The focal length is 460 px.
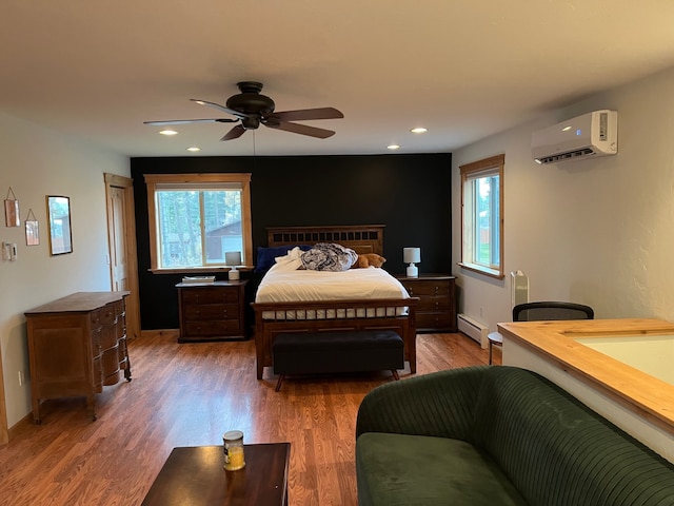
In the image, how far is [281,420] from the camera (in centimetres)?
344

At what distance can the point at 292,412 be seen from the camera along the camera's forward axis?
11.7 ft

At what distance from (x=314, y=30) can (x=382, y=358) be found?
2854 millimetres

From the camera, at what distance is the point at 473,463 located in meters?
2.04

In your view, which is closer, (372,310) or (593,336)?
(593,336)

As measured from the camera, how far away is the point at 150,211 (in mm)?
6047

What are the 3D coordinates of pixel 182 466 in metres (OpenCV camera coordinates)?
(-0.69, 0.95, 2.03)

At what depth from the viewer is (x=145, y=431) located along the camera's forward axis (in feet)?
10.8

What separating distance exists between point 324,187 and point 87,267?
9.98 feet

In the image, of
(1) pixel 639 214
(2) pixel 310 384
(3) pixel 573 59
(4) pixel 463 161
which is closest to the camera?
(3) pixel 573 59

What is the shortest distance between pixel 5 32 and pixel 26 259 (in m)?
2.11

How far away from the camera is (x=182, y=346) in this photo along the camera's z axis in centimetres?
555

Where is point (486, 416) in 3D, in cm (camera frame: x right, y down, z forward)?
(72, 79, 218)

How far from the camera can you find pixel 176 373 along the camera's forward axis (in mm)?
4555

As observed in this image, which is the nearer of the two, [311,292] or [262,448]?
[262,448]

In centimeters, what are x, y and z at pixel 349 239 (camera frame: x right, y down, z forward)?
(17, -18, 625)

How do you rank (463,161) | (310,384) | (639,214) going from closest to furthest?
(639,214), (310,384), (463,161)

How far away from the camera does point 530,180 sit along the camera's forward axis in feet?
13.7

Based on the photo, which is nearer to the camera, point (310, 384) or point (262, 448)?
point (262, 448)

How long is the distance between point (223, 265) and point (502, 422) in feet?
15.9

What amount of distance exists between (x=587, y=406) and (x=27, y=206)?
398 centimetres

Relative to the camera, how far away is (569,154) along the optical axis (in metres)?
3.33

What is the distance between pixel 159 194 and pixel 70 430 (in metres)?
3.50
